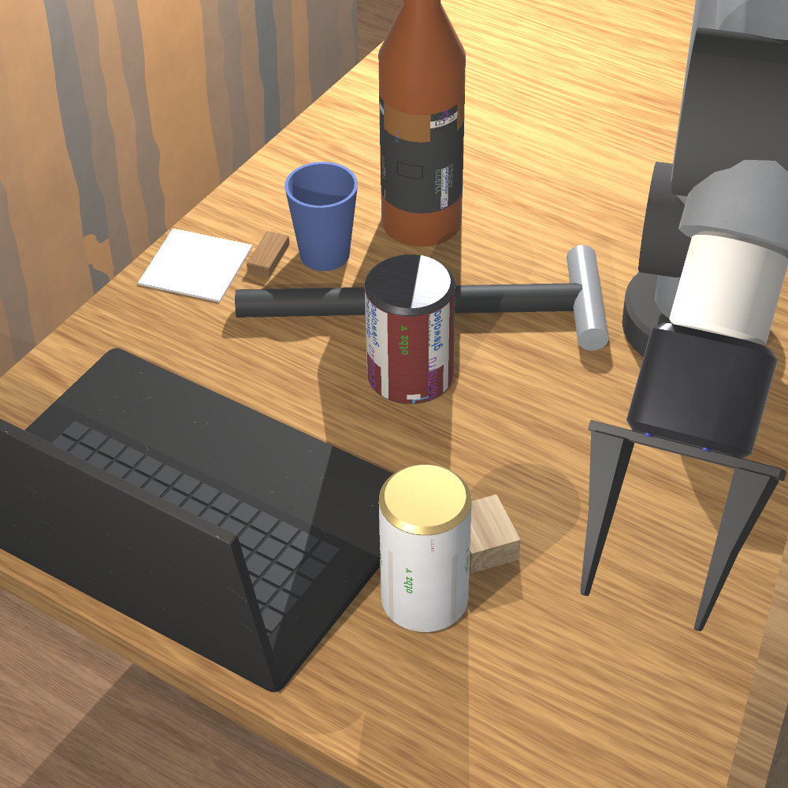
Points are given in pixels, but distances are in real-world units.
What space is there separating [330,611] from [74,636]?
896 millimetres

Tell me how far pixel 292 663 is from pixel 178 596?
10.7cm

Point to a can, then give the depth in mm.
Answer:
(425,547), 1191 mm

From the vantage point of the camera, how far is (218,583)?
1.12m

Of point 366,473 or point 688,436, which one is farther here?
point 366,473

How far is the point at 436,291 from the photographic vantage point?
137.0cm

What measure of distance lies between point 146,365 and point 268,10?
0.85 metres

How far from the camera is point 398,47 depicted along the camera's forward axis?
4.730 feet

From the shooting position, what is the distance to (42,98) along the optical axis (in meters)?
1.85

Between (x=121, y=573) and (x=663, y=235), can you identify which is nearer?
(x=121, y=573)

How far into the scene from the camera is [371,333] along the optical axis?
139.6cm

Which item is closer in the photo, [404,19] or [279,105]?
[404,19]

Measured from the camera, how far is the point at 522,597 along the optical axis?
4.230 ft

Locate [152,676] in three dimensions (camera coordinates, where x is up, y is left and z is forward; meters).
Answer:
(-0.340, 0.291, 2.040)

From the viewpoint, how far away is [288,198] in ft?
4.94

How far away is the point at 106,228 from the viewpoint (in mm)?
2051

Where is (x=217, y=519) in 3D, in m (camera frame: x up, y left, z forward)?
(-0.099, 0.138, 1.330)

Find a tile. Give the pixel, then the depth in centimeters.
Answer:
[195,265], 155.8 centimeters

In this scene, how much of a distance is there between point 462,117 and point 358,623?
1.596 ft
